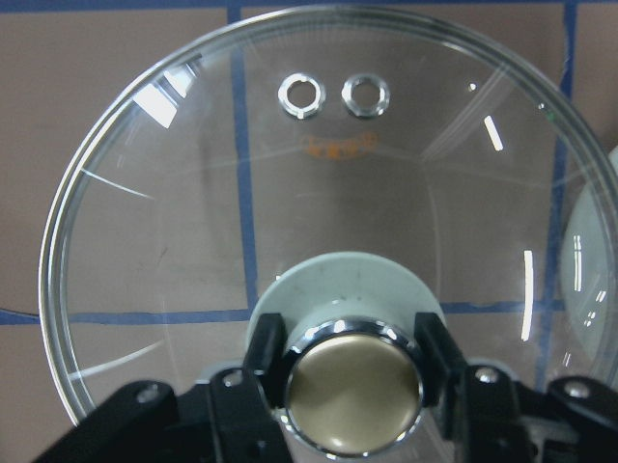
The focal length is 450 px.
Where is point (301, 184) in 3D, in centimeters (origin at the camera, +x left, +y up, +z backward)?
(0.7, 3.6, -32.7)

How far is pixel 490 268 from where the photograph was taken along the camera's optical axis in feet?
1.115

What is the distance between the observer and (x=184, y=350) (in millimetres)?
343

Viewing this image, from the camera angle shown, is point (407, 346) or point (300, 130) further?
point (300, 130)

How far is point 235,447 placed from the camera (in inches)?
3.46

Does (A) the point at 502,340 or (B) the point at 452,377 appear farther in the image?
(A) the point at 502,340

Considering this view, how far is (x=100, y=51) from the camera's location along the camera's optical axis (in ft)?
0.997

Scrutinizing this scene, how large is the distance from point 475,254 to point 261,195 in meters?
0.167

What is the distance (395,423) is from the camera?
0.426 ft

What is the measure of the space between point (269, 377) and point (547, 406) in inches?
2.81

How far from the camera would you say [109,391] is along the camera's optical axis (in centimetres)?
34.0

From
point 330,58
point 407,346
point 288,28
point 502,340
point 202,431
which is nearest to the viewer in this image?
point 202,431

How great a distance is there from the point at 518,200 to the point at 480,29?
12.5cm

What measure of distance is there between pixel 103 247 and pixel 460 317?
0.273 m

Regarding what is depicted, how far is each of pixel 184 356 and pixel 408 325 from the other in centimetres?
24.2

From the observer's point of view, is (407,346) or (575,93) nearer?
(407,346)

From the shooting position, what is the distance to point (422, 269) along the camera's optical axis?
0.338 metres

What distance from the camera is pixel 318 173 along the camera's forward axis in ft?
1.068

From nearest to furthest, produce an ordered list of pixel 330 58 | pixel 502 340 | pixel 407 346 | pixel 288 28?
pixel 407 346
pixel 288 28
pixel 330 58
pixel 502 340

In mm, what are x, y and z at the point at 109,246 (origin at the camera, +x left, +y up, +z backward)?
(149, -10, -330)

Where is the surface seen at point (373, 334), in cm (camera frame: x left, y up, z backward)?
(-1.8, -2.9, -12.8)

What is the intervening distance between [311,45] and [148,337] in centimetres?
24.4

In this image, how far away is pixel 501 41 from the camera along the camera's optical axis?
12.32 inches
